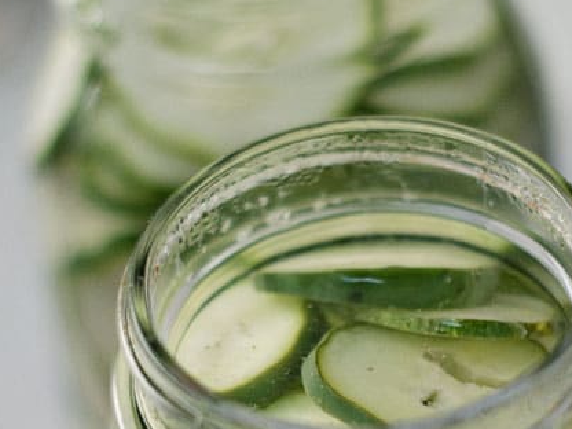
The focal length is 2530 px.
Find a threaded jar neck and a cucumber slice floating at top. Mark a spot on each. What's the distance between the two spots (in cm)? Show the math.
Threaded jar neck: pixel (351, 209), depth ~ 42.7 cm
Cucumber slice floating at top: pixel (387, 285), depth ~ 42.1 cm
Gap in the image plane ~ 1.4 cm
Depth gap = 42.7 - 42.1 = 0.6 cm
Total distance = sqrt(gap in the image plane**2 + depth gap**2) = sqrt(1.4**2 + 0.6**2) = 1.5 cm
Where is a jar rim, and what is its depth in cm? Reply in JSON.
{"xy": [256, 422], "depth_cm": 35.9}
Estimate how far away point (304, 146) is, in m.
0.412
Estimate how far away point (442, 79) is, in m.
0.506
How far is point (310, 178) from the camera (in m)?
0.418
